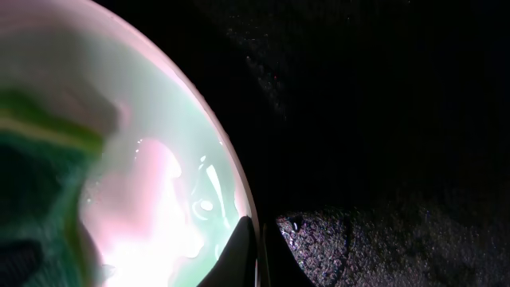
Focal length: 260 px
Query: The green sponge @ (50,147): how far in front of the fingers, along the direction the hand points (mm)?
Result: The forward distance from the fingertips along the approach axis to the green sponge @ (50,147) is 33 mm.
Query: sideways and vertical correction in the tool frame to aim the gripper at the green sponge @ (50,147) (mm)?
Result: To center the green sponge @ (50,147) on the tool axis, the gripper moves 93 mm to the left and 20 mm up.
